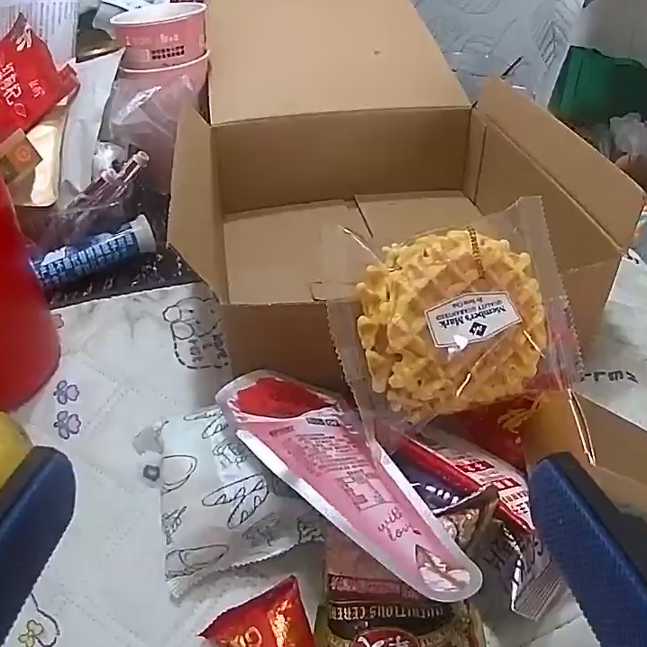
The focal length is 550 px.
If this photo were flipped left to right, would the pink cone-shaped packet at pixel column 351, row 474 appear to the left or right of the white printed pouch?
left
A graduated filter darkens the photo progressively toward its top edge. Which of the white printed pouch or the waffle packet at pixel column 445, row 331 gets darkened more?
the waffle packet
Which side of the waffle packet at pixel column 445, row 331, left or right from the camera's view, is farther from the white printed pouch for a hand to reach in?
right
